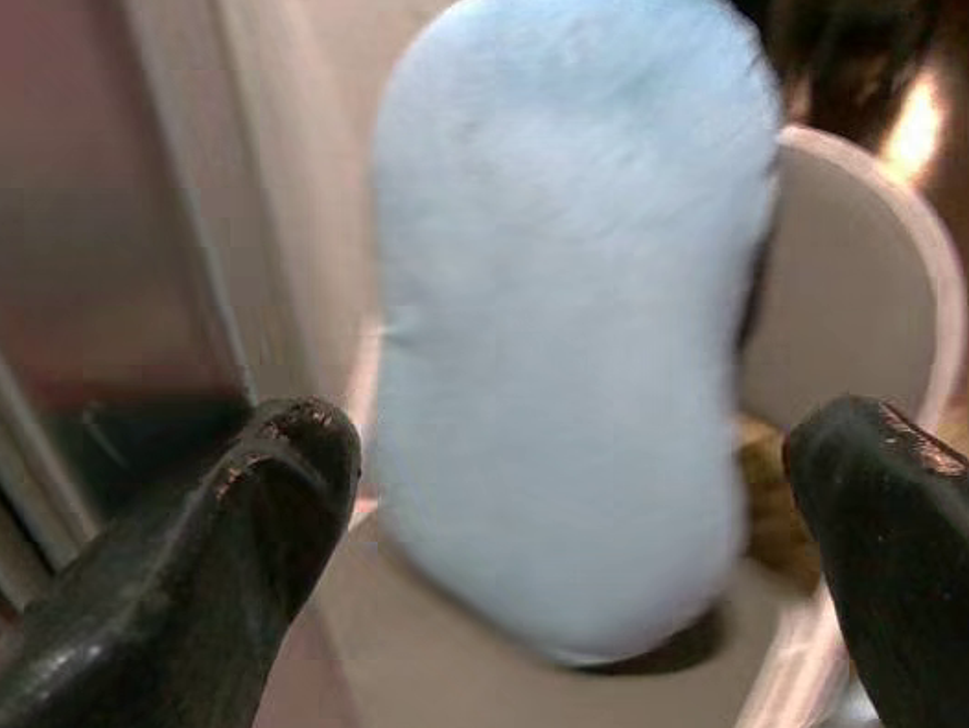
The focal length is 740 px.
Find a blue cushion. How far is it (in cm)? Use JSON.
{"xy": [570, 301], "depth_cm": 43.9}
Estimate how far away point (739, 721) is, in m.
0.49
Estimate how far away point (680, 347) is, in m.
0.42
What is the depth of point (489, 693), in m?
0.51
